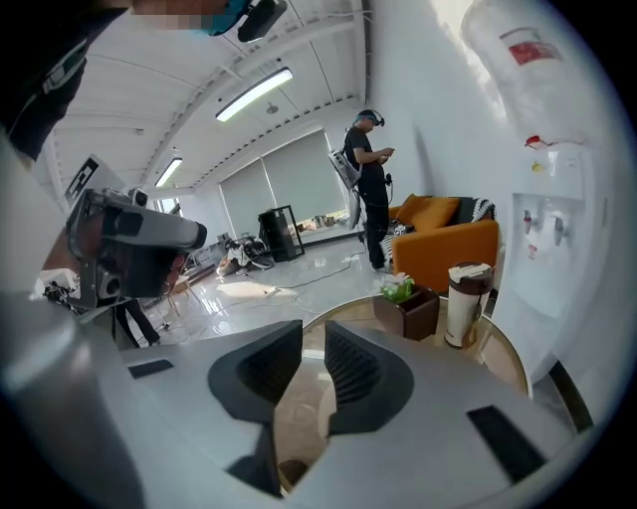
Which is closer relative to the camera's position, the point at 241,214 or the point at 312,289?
the point at 312,289

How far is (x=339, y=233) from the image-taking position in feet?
11.137

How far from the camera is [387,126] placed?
1.944 meters

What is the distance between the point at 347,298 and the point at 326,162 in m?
2.938

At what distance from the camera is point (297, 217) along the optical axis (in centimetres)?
359.0

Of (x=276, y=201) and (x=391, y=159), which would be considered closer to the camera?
(x=391, y=159)

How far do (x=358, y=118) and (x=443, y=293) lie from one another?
171.5 centimetres

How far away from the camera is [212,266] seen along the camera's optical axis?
156.97 inches

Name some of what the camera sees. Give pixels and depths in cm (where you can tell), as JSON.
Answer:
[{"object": "container", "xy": [466, 304]}, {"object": "water dispenser", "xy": [552, 149]}, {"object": "person", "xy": [370, 189], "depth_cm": 131.2}, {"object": "orange sofa", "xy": [449, 245], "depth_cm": 65.7}]

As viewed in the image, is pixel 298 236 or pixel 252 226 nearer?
pixel 298 236

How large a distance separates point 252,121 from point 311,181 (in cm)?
177.2

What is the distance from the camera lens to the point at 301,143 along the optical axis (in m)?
3.031

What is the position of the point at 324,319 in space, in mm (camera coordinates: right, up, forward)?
(23, -245, 480)

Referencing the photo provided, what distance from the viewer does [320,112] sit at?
2.577 meters

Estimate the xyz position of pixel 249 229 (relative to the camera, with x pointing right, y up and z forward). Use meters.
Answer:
(-1.956, 0.539, 4.001)

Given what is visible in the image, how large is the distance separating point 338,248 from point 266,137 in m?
3.131

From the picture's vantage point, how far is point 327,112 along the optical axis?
2.567 meters

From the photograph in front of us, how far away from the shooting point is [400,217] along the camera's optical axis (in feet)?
5.296
